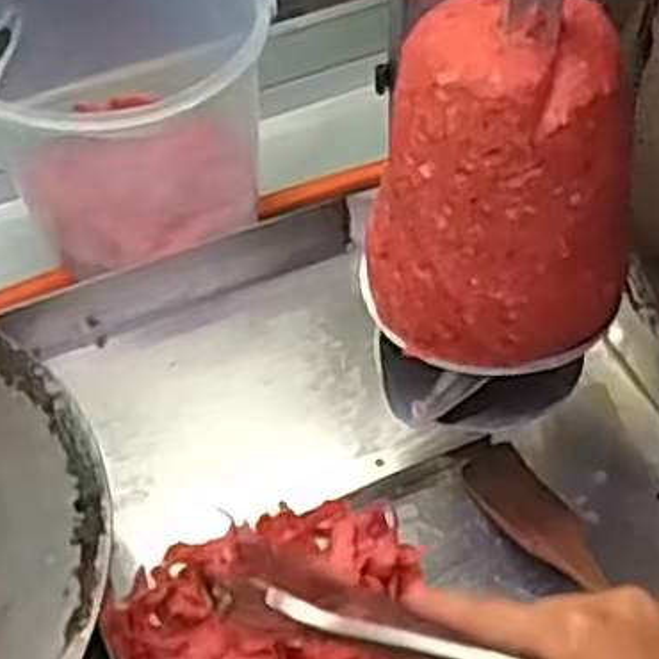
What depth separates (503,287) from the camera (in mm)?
498

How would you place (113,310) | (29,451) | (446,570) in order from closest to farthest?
(29,451), (446,570), (113,310)

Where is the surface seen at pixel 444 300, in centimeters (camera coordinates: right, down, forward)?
(5.4, -1.4, 51.2)

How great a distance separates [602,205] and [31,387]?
1.025 feet

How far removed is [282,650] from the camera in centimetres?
57.5

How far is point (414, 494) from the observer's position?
675 mm

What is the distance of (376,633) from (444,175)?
0.671ft

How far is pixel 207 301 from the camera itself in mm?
785

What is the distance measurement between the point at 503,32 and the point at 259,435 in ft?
1.099

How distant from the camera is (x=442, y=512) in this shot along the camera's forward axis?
0.665 m

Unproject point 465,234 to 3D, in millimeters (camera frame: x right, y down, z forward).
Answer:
(61, -42, 487)

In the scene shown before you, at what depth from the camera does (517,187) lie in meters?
0.464

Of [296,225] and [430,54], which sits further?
[296,225]

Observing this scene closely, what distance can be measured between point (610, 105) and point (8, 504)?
13.58 inches

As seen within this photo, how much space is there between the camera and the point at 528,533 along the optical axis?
2.047ft

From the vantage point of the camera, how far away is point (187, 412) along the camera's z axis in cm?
72.9

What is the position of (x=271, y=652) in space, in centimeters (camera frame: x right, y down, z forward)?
(-3.0, 17.0, 57.6)

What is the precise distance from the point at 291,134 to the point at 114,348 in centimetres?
24.7

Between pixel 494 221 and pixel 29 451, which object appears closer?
pixel 494 221

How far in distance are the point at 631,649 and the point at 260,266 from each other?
1.528ft

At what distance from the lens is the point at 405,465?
2.182 ft

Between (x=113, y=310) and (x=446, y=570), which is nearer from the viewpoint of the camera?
(x=446, y=570)

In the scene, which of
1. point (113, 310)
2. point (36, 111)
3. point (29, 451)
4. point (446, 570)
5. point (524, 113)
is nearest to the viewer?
point (524, 113)
